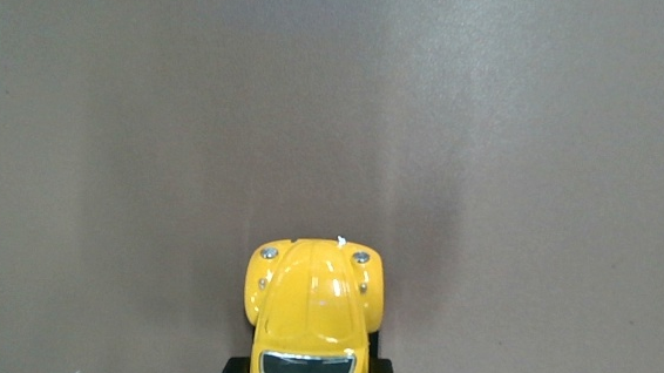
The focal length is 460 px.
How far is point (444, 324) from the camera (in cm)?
17.0
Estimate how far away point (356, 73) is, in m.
0.167
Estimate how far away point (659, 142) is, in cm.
16.5
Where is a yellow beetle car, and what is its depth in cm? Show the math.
Location: (313, 290)
Edges: (249, 367), (368, 368)
Span in the image = √((368 - 249)² + (368 - 367)²) = 119 px
Physical span ≈ 3.6 cm
Depth = focal length × physical span / span in the image = 460 × 3.6 / 119 = 13.9 cm
